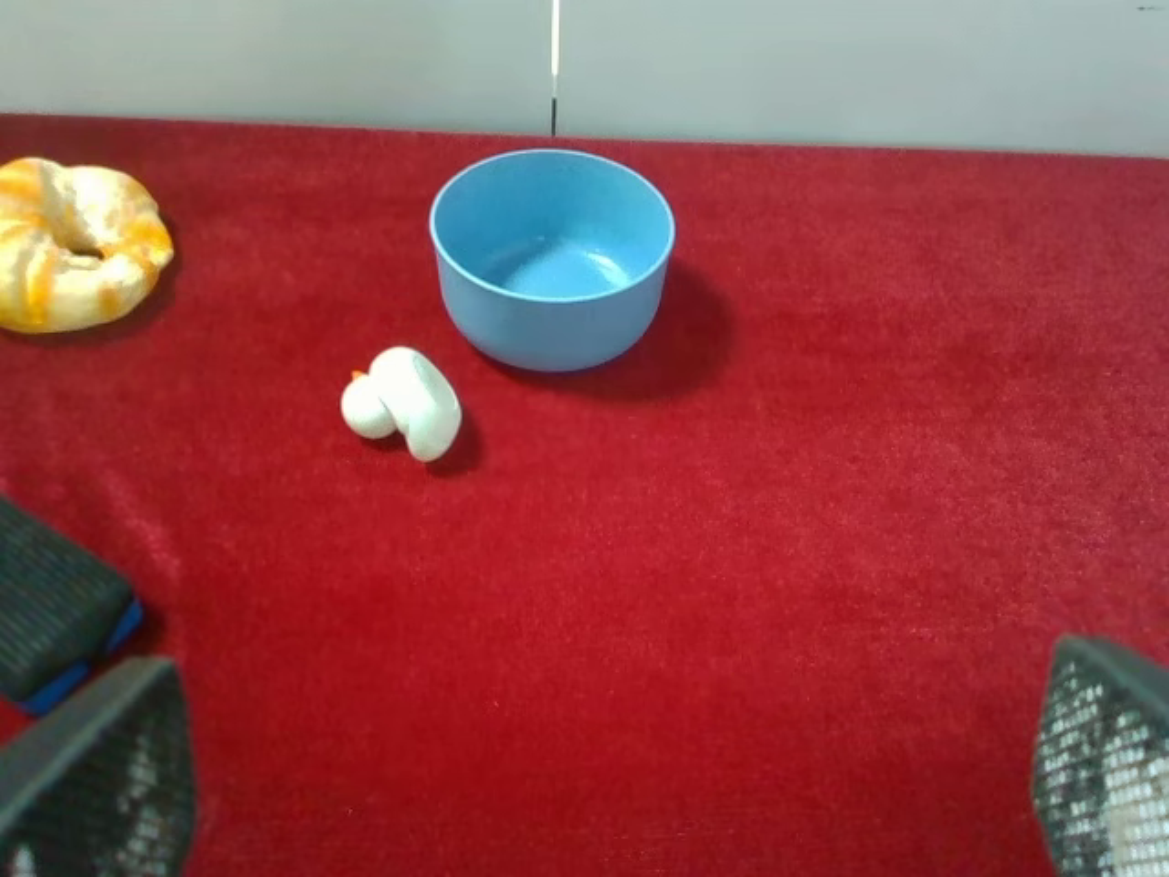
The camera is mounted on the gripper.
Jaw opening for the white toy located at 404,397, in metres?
Looks like 0.037 m.

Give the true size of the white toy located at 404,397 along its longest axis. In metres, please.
0.055 m end to end.

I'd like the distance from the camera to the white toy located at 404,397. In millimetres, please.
470 mm from the camera.

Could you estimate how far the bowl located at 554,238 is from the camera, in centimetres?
Around 58.7 cm.

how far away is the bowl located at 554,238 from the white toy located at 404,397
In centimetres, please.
About 16.0 cm.

